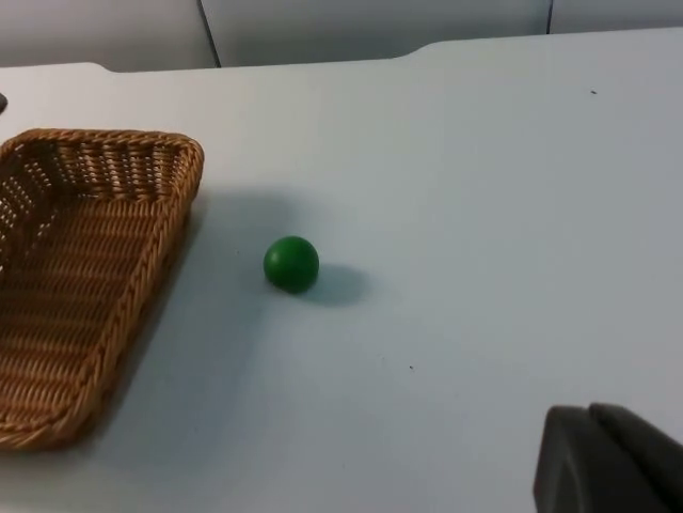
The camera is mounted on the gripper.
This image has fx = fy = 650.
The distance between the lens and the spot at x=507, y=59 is 703 mm.
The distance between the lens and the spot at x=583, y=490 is 94 mm.
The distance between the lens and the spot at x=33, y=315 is 532 mm.
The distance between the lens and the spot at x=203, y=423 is 456 mm.
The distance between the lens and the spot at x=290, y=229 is 574 mm.
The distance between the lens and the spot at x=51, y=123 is 730 mm.
